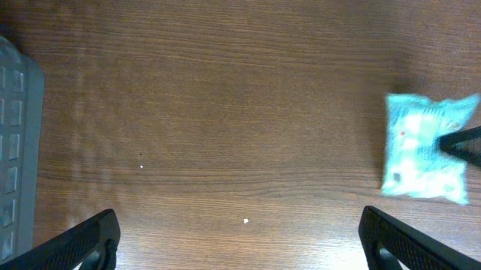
<question>Is the snack bag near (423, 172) leftwards compared to the claw? Yes or no?</question>
<answer>No</answer>
<question>How far does the hand have to reach forward to get level with the snack bag (centimeters)?</question>
<answer>18.6</answer>
